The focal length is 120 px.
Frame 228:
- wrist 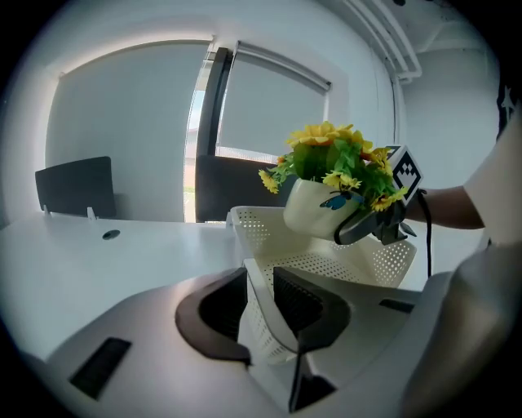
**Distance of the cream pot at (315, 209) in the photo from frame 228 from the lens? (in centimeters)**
13.7

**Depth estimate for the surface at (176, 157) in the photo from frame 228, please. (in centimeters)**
47.8

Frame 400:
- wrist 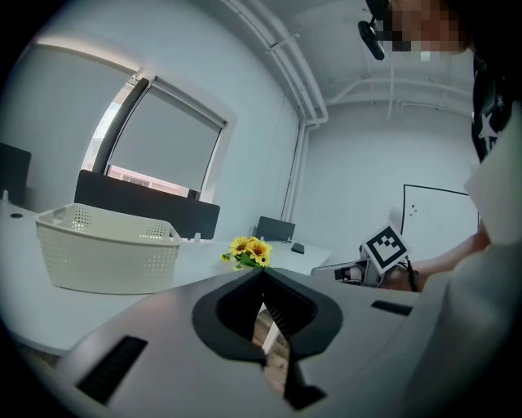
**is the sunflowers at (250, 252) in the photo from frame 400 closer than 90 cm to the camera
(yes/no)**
Yes.

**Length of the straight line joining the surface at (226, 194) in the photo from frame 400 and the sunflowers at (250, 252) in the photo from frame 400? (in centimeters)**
64.2

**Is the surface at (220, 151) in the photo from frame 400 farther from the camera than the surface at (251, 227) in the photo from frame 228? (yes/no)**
Yes.

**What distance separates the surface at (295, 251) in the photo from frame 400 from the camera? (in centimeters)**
105.6

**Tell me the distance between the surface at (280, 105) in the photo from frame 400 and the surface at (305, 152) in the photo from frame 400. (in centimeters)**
81.5

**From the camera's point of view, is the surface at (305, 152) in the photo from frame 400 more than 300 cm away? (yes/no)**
No.

